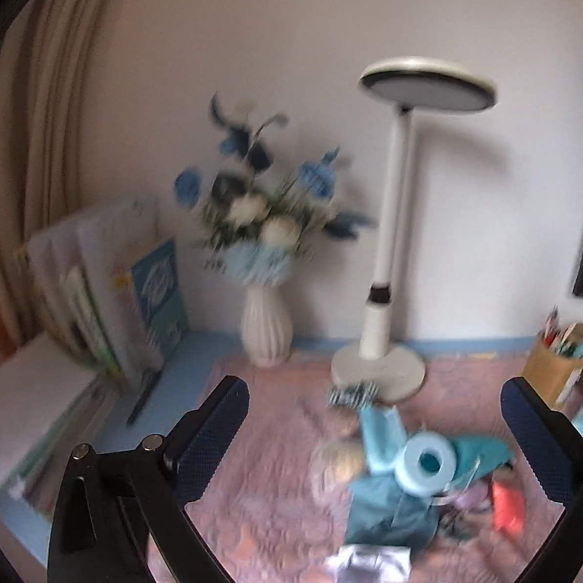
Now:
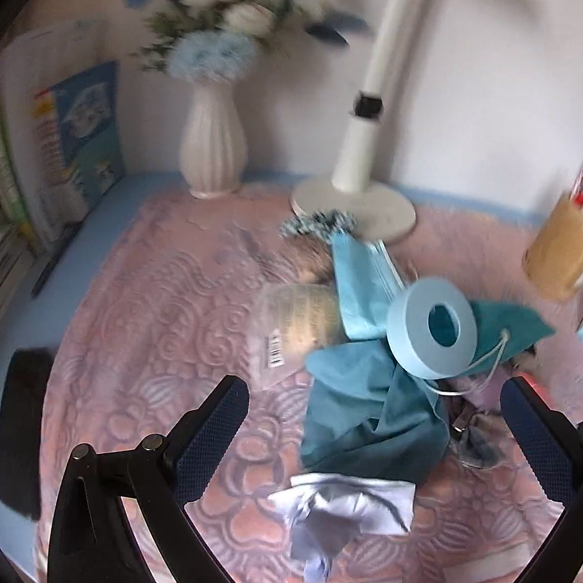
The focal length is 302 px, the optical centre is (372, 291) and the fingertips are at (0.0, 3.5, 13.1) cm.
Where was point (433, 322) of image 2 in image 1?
[422, 462]
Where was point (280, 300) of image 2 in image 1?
[329, 450]
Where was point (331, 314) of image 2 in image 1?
[361, 460]
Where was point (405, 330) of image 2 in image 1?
[403, 469]
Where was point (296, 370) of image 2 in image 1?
[342, 491]
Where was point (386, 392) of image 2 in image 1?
[398, 502]
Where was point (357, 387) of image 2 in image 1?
[380, 500]
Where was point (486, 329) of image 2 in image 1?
[465, 459]
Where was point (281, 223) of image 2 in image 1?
[325, 394]
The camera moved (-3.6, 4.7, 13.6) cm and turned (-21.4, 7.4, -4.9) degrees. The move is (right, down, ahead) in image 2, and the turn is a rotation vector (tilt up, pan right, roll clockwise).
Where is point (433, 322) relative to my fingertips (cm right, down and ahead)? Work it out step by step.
In image 1: (422, 462)
Lens distortion: too large to triangulate
Estimated depth ~ 19.6 cm
Right of the camera = (x - centre x) * depth / focal length = (433 - 372) * 19.6 / 302 = 4.0 cm
Down from the camera = (y - centre y) * depth / focal length = (322 - 291) * 19.6 / 302 = 2.0 cm
Offset = (right, down, depth) - fingertips = (4.0, 2.0, 19.6) - (0.0, 3.5, 13.1) = (4.0, -1.5, 6.5) cm
Between the fingers? no
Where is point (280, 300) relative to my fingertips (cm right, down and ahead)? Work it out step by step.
In image 1: (329, 450)
Lens distortion: too large to triangulate
Estimated depth ~ 20.5 cm
Right of the camera ~ -6.5 cm
Down from the camera ~ 0.6 cm
Offset = (right, down, depth) - fingertips = (-6.5, 0.6, 20.5) - (0.0, 3.5, 13.1) = (-6.5, -2.9, 7.4) cm
Between the fingers? no
